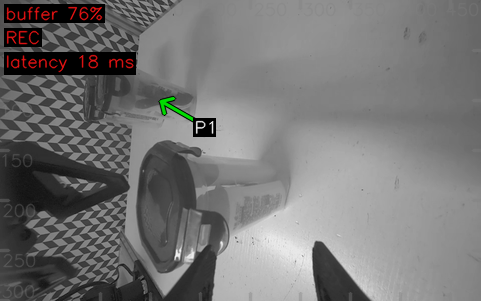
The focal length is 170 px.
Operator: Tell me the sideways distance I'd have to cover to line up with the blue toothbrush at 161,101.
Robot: left 17.1 centimetres
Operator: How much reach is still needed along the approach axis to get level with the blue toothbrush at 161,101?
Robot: 25.2 centimetres
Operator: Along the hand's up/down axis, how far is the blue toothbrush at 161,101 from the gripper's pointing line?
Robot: up 3.7 centimetres
